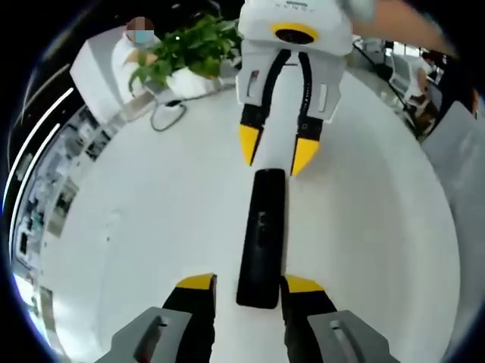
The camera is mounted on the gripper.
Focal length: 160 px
| the white counter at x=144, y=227 distance from lens | 0.209 m |
| the remote grasp width | 0.040 m |
| measured depth of the remote | 0.154 m |
